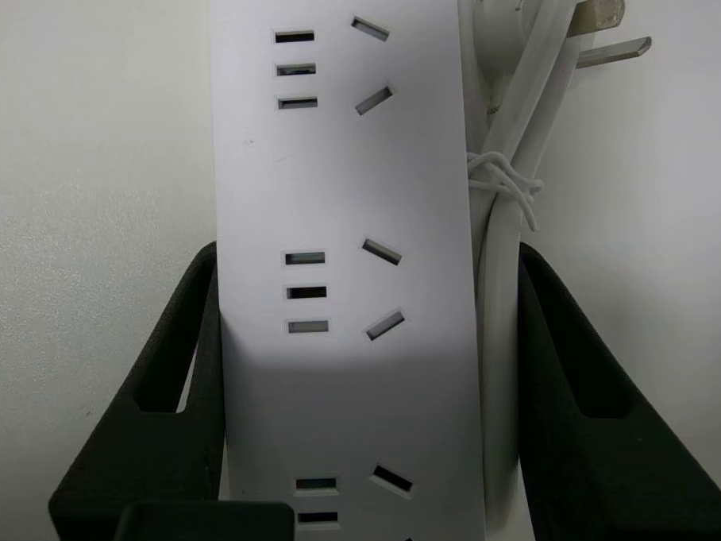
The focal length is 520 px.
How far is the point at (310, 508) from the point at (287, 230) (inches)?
2.1
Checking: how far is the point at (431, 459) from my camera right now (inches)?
3.9
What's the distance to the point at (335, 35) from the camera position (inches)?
4.0
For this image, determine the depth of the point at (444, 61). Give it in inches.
4.0
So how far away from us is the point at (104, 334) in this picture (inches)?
4.9
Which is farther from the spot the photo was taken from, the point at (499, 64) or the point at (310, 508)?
point at (499, 64)
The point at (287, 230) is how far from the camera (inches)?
3.9
